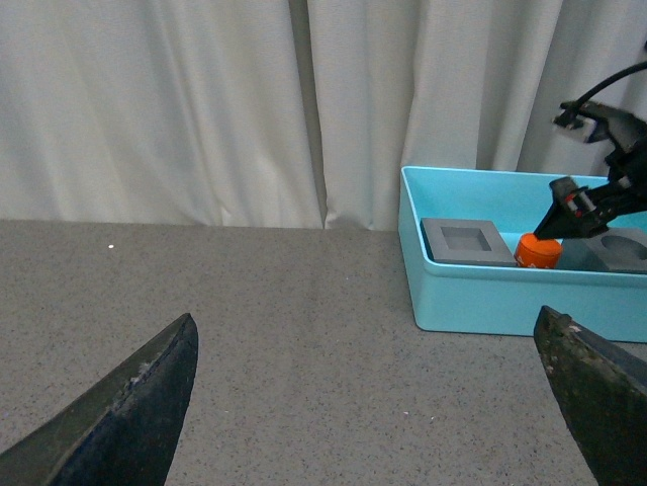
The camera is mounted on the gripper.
The camera depth at the box located at x=455, y=298 is 42.4 cm.
The lateral offset of the orange cylinder located at x=533, y=253 from the gripper fingertips is 23.7 cm to the right.
To be level with the orange cylinder located at x=533, y=253, the gripper must still advance 32.6 cm.
The left-right offset of the box located at x=455, y=298 with respect to the end effector is 13.0 cm to the right.
